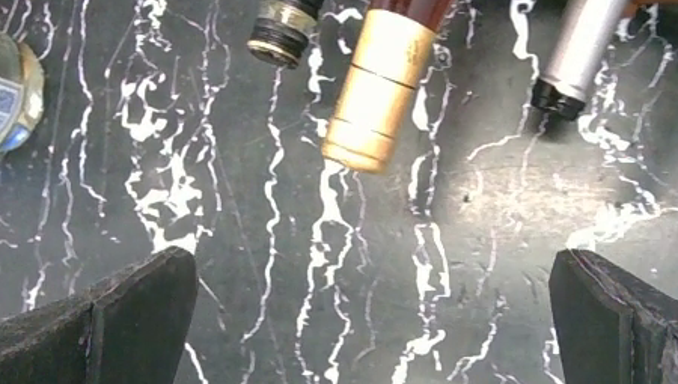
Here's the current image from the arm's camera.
**the depth at pixel (86, 335)?**
4.0 inches

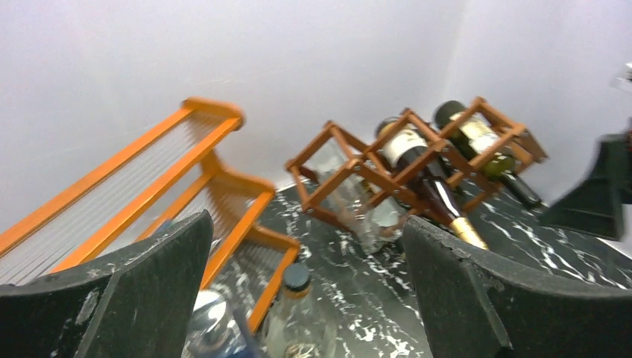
**the depth at the capped bottle at pixel (296, 314)?**
13.3 inches

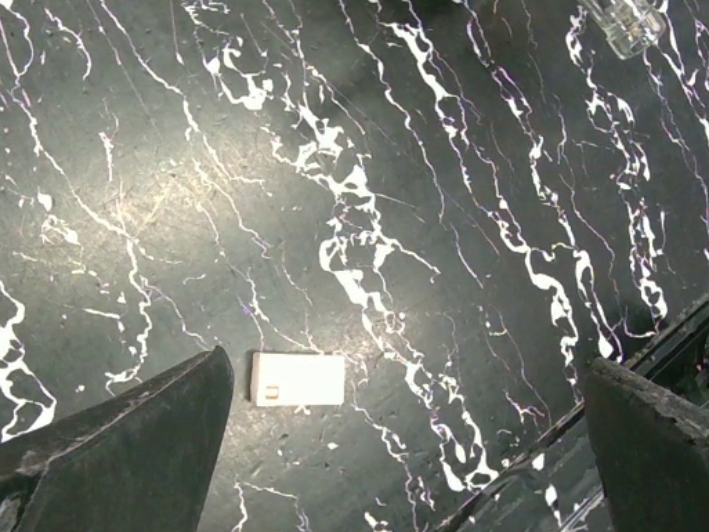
**the depth at the table at pixel (407, 366)?**
16.2 inches

